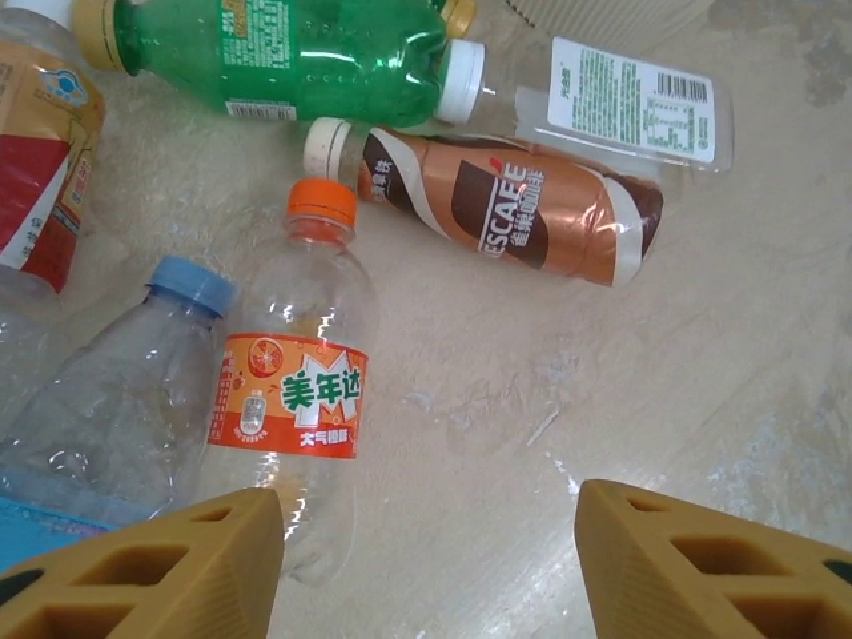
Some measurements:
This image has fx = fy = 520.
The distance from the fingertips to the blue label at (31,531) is one hundred fifty-six millimetres.
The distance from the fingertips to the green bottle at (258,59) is two hundred three millimetres.
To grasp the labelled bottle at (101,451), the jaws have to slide left.
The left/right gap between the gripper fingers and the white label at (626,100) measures one hundred three millimetres to the right.
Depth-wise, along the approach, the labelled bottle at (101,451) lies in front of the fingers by seventy-six millimetres.
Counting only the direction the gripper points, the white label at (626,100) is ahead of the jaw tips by two hundred eighteen millimetres.
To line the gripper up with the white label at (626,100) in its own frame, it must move fifty-five millimetres up.
